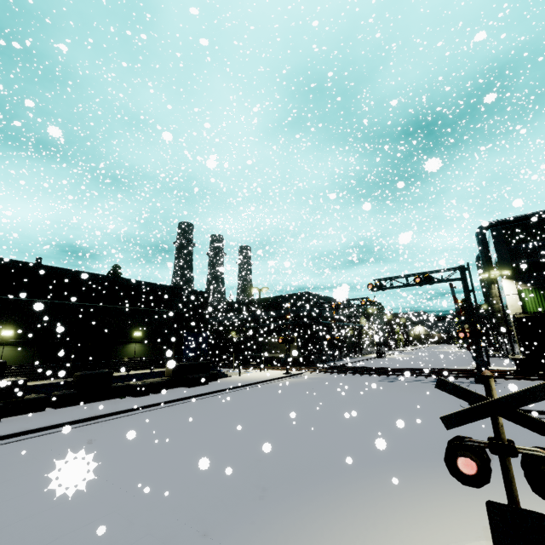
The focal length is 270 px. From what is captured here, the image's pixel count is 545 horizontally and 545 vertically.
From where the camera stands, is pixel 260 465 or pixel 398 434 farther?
pixel 398 434

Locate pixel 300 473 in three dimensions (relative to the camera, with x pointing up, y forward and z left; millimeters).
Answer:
(-5684, 7691, -781)

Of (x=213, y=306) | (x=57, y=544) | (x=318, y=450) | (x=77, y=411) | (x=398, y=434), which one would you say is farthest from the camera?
(x=213, y=306)

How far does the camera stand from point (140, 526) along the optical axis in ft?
18.5

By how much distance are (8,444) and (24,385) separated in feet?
16.1

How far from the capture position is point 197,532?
5.41m

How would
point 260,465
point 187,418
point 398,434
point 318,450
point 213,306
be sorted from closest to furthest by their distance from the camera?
point 260,465
point 318,450
point 398,434
point 187,418
point 213,306

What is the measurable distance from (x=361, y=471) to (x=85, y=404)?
16.8 metres

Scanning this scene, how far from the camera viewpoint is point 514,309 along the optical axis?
92.0 feet

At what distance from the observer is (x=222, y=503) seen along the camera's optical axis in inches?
251

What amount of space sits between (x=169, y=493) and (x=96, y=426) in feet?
28.0

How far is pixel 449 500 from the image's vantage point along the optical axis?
246 inches

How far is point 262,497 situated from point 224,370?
1266 inches

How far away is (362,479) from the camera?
7.26 metres

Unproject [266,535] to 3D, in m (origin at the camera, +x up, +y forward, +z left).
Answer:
(-5.07, 5.26, 0.11)

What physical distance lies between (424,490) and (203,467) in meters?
6.21

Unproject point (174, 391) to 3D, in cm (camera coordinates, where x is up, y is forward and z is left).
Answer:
(-890, 2042, 731)

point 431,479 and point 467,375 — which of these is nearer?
point 431,479

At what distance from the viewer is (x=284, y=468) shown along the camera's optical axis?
8.03 m

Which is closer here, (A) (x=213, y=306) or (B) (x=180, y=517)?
(B) (x=180, y=517)

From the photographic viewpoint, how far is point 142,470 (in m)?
8.19

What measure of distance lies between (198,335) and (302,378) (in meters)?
17.0

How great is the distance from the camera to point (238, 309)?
51.0 meters
